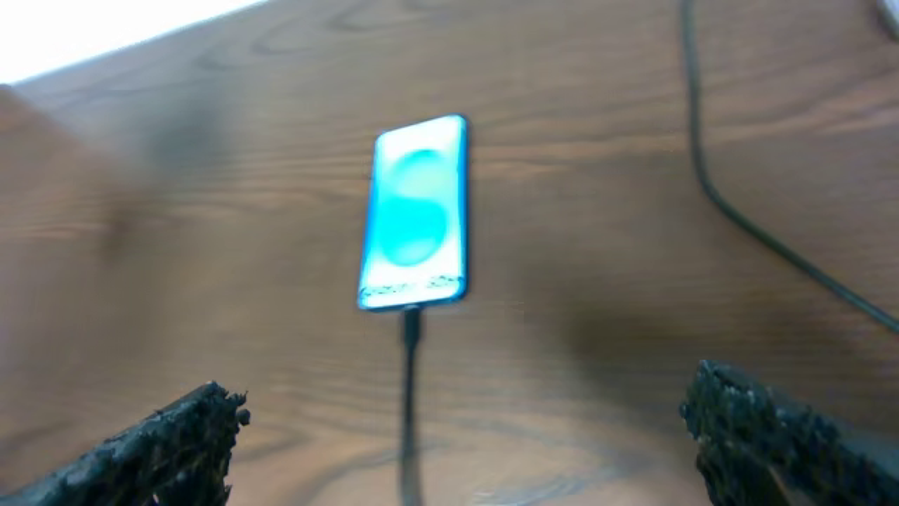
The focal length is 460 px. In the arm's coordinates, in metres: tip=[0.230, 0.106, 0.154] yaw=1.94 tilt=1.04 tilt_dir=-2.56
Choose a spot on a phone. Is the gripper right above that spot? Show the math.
Phone: at (416, 229)
Where the gripper would land: (554, 490)
Error right in the image ≈ -0.073 m
Error up in the image ≈ 0.159 m
Image right, in the arm's axes = (cos(yaw), sin(yaw)) = (cos(1.94), sin(1.94)) = (-0.361, 0.933)
Image up, in the arm's axes = (-sin(yaw), cos(yaw)) = (-0.933, -0.361)
Move = error right · image right + error up · image up = -0.073 · (-0.361, 0.933) + 0.159 · (-0.933, -0.361) = (-0.122, -0.126) m
Goal = tip + move = (0.230, 0.106) + (-0.122, -0.126) = (0.108, -0.020) m
Length of the move = √((-0.122)² + (-0.126)²) = 0.175 m
Lined up (within 0.02 m)? 0.175 ≥ 0.02, so no
